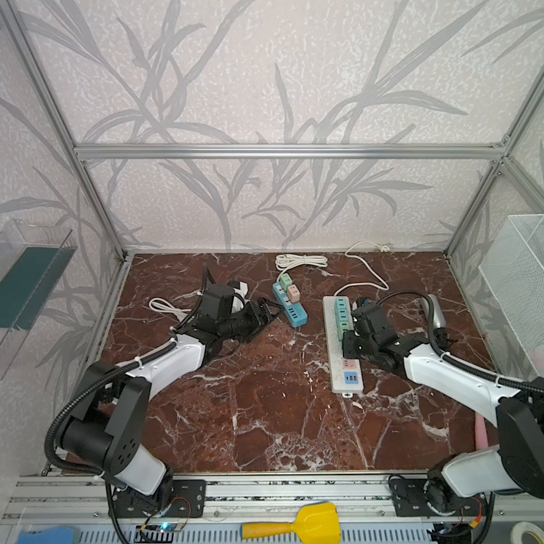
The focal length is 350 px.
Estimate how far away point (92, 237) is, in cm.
111.9
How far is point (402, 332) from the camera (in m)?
1.04
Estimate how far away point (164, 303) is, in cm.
107.4
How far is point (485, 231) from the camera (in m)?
1.11
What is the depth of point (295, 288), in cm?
104.8
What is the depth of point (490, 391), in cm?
48.5
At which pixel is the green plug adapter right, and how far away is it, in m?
(286, 281), 1.064 m
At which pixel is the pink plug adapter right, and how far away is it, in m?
(293, 293), 1.036 m
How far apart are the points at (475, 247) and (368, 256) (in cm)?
35.0
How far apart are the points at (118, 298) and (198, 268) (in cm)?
27.9
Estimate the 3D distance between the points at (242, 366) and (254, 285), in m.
0.29
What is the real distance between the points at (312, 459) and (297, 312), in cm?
40.1
